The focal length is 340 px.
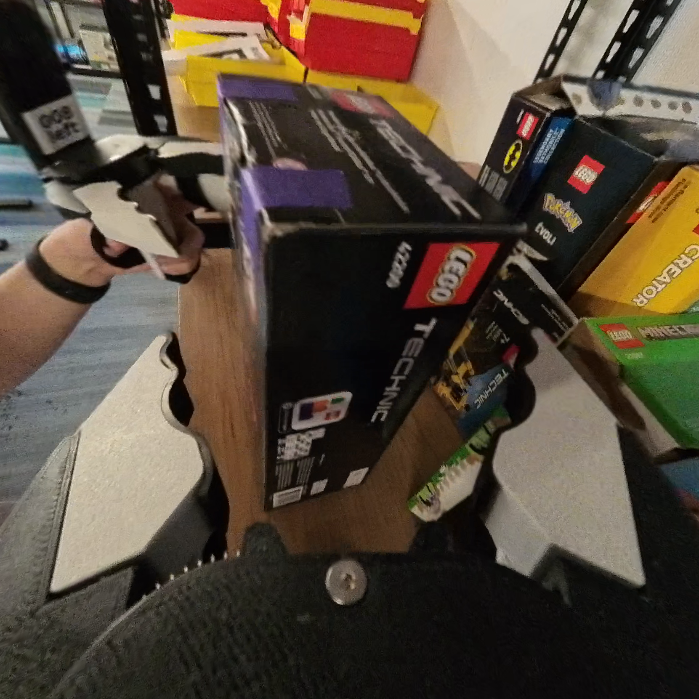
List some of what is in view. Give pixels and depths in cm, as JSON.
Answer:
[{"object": "green box", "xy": [683, 370], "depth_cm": 19.4}, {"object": "wooden shelf", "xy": [215, 379], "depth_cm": 35.6}, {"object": "bat-logo box", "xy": [516, 142], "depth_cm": 27.4}, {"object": "dark blue box", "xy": [583, 203], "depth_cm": 24.9}, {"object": "yellow box", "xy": [670, 243], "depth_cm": 22.2}]

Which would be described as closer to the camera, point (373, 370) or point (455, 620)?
point (455, 620)

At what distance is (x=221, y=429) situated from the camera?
0.32 meters

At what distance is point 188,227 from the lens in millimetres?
293

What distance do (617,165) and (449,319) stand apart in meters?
0.20

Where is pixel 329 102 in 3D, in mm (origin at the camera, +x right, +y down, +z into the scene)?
(-10, -115, 157)

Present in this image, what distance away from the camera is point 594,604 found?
51 millimetres

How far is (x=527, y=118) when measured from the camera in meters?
0.26

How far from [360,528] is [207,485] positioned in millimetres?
255

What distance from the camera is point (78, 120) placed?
25.0 cm

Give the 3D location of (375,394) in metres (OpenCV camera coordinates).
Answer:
(0.013, 0.022, 0.170)

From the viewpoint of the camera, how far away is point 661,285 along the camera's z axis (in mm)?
231

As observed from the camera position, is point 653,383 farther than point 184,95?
No

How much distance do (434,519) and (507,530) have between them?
23.1 cm

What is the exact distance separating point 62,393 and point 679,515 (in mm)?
2002

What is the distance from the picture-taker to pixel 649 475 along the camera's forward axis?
0.07 meters

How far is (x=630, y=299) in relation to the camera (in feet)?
0.82

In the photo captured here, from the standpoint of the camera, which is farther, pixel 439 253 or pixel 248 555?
pixel 439 253
